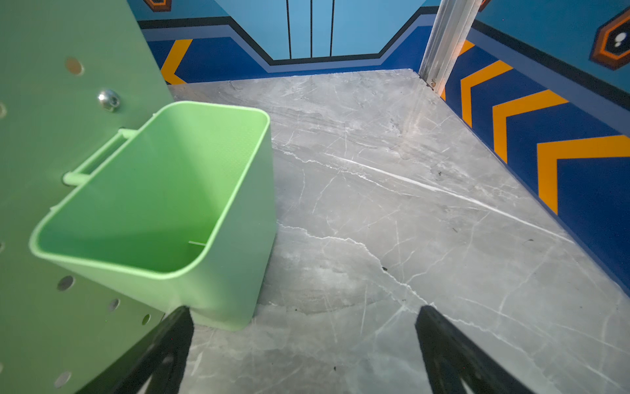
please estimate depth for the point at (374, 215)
About 206 mm
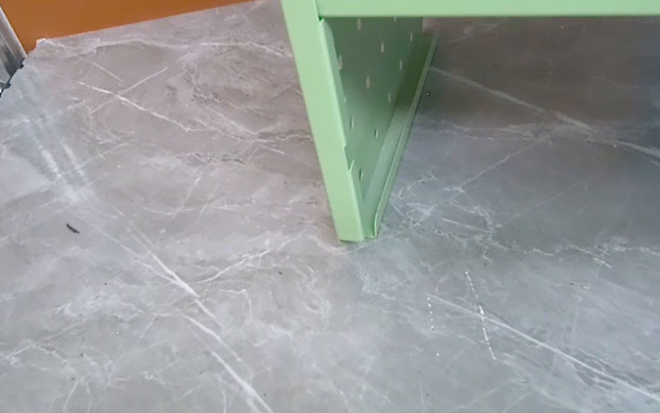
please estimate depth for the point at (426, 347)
About 220 mm
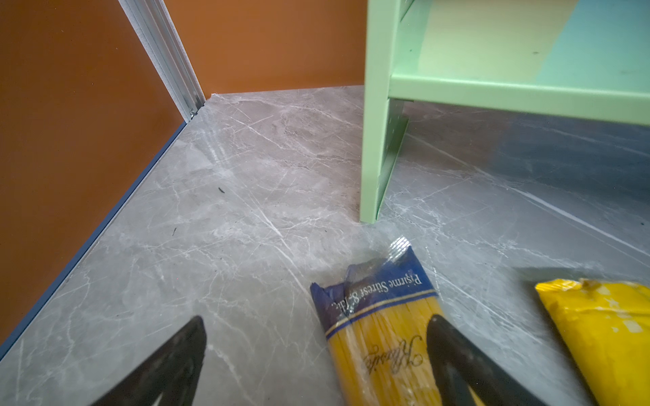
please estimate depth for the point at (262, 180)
About 260 mm
